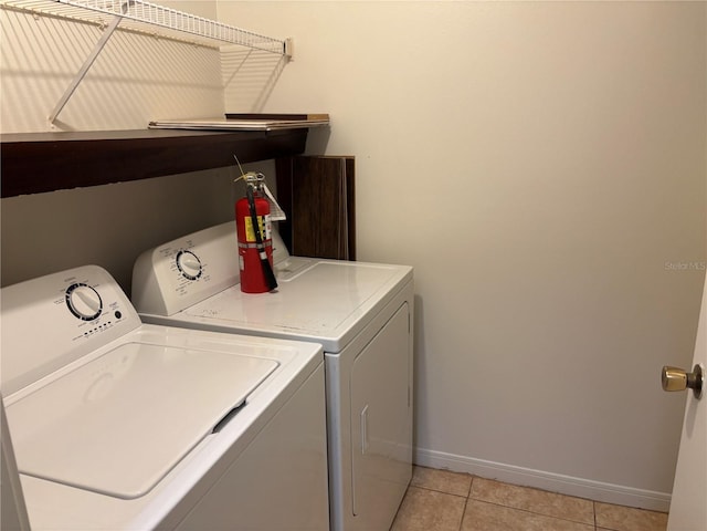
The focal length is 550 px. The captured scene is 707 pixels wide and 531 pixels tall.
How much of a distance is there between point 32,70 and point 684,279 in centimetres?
200

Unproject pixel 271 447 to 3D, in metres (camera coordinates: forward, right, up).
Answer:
(1.09, -0.16, -0.36)

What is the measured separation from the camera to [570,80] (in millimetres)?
1752

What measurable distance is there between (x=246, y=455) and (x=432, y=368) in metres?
1.28

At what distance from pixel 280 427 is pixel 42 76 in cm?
109

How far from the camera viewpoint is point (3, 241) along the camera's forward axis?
1.34 metres

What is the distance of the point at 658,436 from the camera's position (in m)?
1.92

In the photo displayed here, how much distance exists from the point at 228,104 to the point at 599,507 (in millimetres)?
2099

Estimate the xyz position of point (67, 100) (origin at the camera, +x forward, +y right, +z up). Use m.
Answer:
(1.45, -0.76, 0.44)

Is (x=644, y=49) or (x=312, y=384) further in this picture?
(x=644, y=49)

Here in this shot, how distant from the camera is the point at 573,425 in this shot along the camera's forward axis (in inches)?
79.9

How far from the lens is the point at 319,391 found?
132 cm

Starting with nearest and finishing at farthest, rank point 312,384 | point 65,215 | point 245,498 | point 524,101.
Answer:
point 245,498
point 312,384
point 65,215
point 524,101

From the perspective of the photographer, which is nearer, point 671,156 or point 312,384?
point 312,384

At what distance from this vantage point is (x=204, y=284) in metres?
1.68

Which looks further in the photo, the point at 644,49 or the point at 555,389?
the point at 555,389

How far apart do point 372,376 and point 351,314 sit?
231 millimetres

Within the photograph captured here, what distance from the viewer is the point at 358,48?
1.95 meters

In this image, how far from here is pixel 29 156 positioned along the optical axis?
1085 mm

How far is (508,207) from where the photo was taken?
1914mm

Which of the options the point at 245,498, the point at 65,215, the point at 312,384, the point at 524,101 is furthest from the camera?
the point at 524,101

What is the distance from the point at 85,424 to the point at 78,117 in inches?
35.9

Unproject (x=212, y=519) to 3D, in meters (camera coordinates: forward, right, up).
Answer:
(0.91, -0.23, -0.42)
